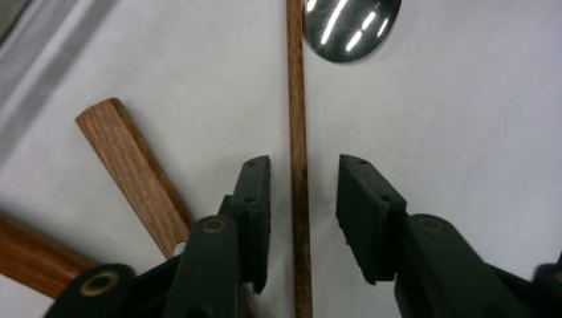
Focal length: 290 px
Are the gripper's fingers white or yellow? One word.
Black
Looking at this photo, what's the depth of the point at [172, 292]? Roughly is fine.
5 centimetres
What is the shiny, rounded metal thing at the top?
Looks like a spoon's bowl
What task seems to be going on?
Picking up a thin wooden stick
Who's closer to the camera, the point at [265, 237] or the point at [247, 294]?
the point at [265, 237]
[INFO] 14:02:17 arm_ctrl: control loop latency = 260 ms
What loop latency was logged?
260 ms
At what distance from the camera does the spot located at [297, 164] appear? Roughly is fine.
11 centimetres
